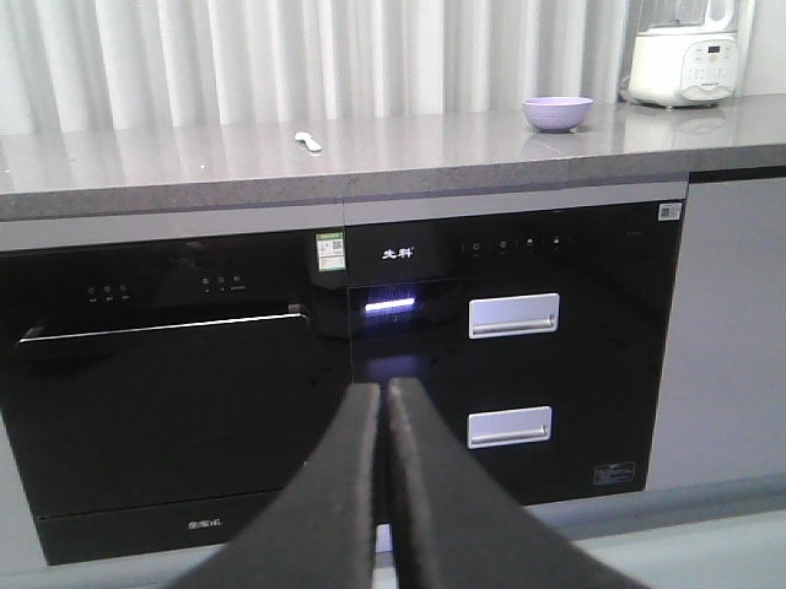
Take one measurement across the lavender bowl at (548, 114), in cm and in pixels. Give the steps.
Real span ≈ 11.4 cm
Opposite edges: (525, 114), (586, 114)
Span in the image = 586 - 525 = 61 px
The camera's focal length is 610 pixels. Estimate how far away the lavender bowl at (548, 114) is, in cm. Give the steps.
Distance = focal length · real span / span in the image = 610 · 11.4 / 61 = 114.0 cm
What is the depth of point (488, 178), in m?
0.972
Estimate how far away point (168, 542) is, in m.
1.159
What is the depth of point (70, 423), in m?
1.028
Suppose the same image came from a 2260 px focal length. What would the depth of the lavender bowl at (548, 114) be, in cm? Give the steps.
Distance = focal length · real span / span in the image = 2260 · 11.4 / 61 = 422.4 cm
